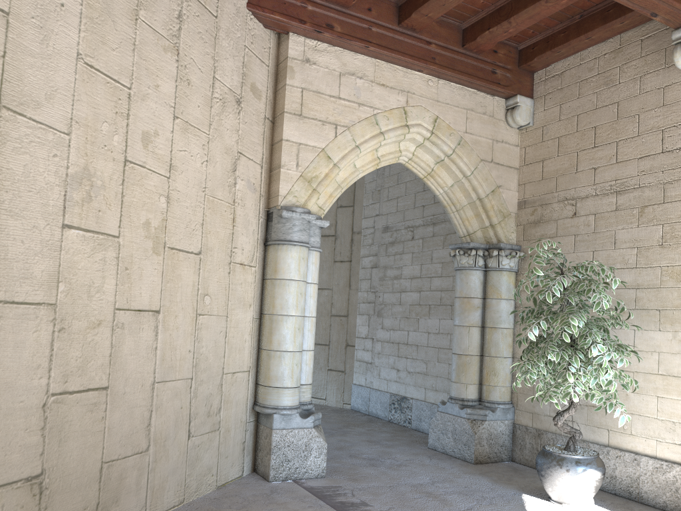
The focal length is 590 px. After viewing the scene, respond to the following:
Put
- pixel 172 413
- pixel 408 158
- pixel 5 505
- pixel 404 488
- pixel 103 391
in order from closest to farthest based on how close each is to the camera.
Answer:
1. pixel 5 505
2. pixel 103 391
3. pixel 172 413
4. pixel 404 488
5. pixel 408 158

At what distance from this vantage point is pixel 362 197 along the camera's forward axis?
281 inches

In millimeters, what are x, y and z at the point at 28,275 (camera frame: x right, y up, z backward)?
(-1161, 29, -2196)

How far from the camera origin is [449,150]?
4550mm

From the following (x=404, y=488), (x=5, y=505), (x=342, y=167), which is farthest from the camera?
(x=342, y=167)

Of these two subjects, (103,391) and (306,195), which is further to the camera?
(306,195)

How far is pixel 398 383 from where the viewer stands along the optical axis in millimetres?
6183

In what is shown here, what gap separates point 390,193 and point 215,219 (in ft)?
11.5

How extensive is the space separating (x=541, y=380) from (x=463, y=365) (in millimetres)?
1305

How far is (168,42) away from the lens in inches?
115

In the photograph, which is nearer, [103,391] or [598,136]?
[103,391]

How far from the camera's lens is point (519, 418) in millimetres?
4685

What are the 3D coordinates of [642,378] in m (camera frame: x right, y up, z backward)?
(1.95, -0.61, -3.80)

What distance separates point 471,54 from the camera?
178 inches

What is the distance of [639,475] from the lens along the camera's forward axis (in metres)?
3.75

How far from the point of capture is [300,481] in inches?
149

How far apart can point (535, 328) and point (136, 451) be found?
2273 mm

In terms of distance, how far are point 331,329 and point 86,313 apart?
4.86 metres

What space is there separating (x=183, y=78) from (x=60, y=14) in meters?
0.81

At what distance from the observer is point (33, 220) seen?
2.21 meters

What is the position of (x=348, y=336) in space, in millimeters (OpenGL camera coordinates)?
(92, -641, -7079)

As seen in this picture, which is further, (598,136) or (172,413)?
(598,136)

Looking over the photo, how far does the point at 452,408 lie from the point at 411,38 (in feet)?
9.38
